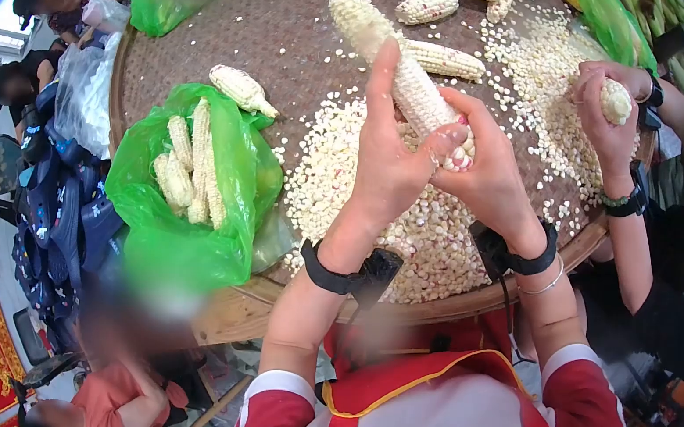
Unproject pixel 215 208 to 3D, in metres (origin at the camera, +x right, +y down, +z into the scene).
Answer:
(-0.179, -0.008, 0.352)

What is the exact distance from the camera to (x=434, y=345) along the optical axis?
1.068ft

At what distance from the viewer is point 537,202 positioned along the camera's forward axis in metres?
0.319

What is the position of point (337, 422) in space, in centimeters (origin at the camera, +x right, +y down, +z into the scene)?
(-0.4, 18.7, 18.9)

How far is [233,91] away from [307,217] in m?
0.234

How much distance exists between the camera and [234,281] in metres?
0.300

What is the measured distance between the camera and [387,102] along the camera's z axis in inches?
6.63

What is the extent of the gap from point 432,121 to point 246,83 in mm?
314

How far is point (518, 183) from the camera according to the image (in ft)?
0.603

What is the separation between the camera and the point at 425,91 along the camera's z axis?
0.177m

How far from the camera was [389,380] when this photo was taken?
0.241 meters

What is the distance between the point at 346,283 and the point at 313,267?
0.114ft

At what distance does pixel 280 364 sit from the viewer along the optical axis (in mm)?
258

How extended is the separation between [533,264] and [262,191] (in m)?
0.344

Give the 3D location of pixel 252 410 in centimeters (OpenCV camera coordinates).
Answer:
(-8.5, 18.2, 19.0)

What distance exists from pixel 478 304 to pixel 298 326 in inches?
9.07

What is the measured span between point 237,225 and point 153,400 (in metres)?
0.741

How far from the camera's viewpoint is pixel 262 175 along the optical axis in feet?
1.159
